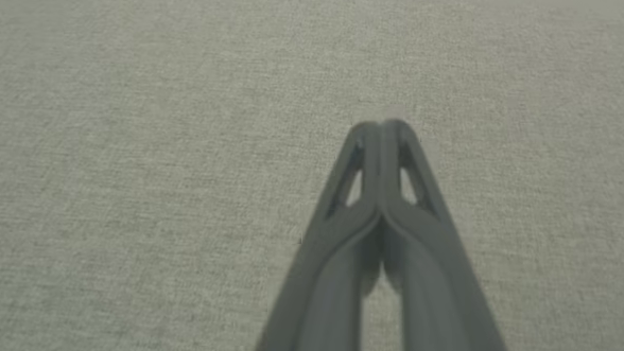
Is the distance from the camera to the spot at pixel (229,237) smaller than the distance from the camera to the spot at pixel (162,109)?
1. No
2. Yes
2
distance camera the spot at pixel (287,345)
1. 39 millimeters
2. 66 millimeters
2
Give the depth of the spot at pixel (534,347) relative to the camera.
1. 100 millimeters
2. 188 millimeters
2
How far does the camera sit from the spot at pixel (309,107)?
1. 167 millimeters
2. 100 millimeters
3. 279 millimeters
3
Please report the distance between the lens and the spot at pixel (560,348).
1. 402 millimeters
2. 86 millimeters
3. 186 millimeters
3
camera to the spot at pixel (235,164) distance pls
1. 141 millimeters
2. 812 millimeters
3. 252 millimeters
4. 453 millimeters
3
